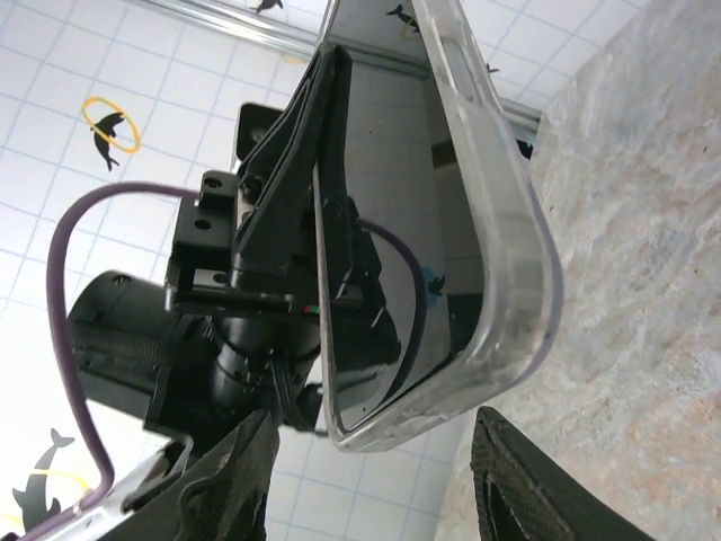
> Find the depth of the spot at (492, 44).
64 centimetres
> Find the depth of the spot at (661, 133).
40 centimetres
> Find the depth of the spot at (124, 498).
26 centimetres
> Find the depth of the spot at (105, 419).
65 centimetres
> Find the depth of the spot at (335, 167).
15 centimetres
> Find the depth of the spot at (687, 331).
30 centimetres
